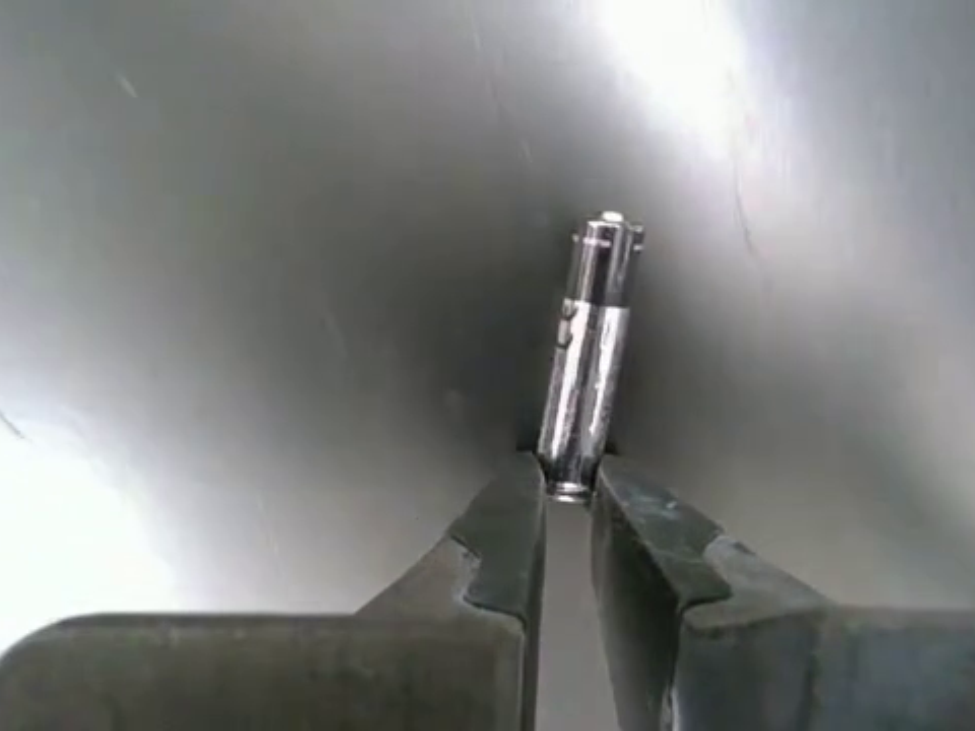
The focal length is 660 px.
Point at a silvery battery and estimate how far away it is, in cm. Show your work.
Position in the image: (590, 354)
Opposite edges: (563, 501), (611, 213)
Size in the image = √((611 − 563)² + (501 − 213)²) = 292 px
Physical size ≈ 4.7 cm
Depth = focal length × physical size ÷ size in the image = 660 × 4.7 ÷ 292 = 10.6 cm
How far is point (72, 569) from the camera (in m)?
0.125
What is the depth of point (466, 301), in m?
0.107
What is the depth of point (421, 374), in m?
0.108
